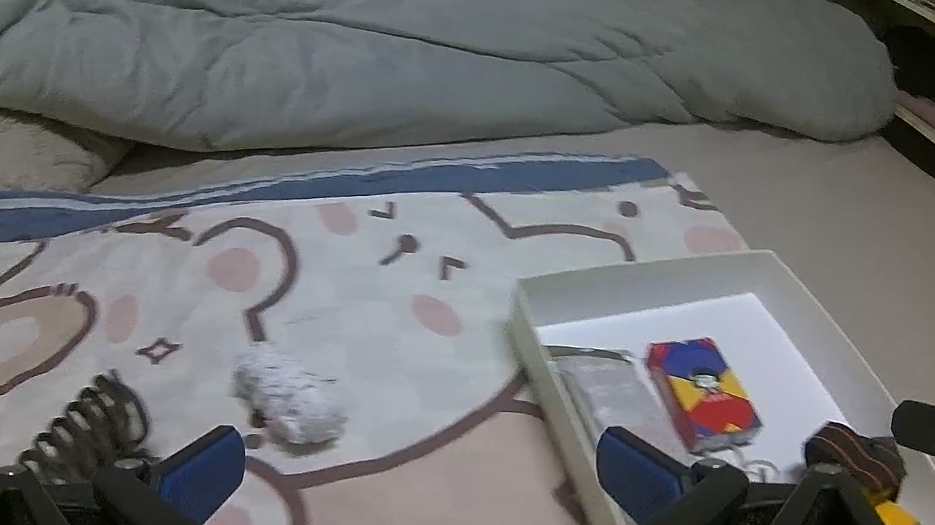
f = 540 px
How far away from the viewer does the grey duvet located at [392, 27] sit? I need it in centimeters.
roughly 62.5 centimeters

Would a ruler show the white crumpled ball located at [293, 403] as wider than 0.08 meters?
no

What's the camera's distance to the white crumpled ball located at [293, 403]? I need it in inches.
roughly 12.1 inches

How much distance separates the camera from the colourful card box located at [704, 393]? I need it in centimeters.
roughly 33.8 centimeters

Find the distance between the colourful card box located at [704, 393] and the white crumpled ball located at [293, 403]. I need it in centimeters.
roughly 27.7 centimeters

